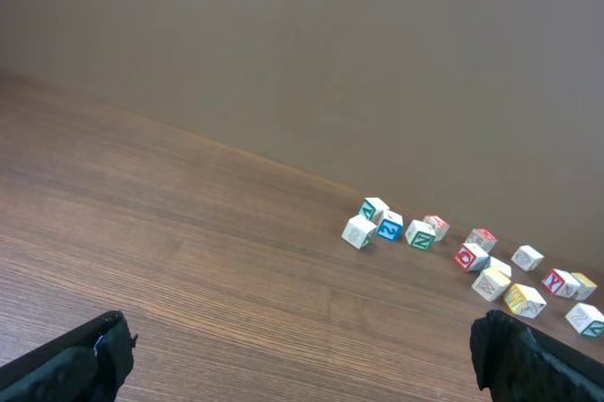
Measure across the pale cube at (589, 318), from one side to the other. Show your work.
Real span ~ 3.9 cm
Opposite edges: (577, 331), (598, 310)
Apparent span = sqrt((598 - 577)**2 + (331 - 310)**2) = 30 px
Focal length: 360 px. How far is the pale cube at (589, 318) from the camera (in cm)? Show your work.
Depth = focal length * real span / apparent span = 360 * 3.9 / 30 = 46.8 cm
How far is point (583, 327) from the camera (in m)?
0.481
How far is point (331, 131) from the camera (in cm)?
60.3
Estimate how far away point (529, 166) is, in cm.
61.0
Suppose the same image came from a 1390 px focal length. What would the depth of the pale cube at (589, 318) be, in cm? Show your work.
Depth = focal length * real span / apparent span = 1390 * 3.9 / 30 = 180.7 cm
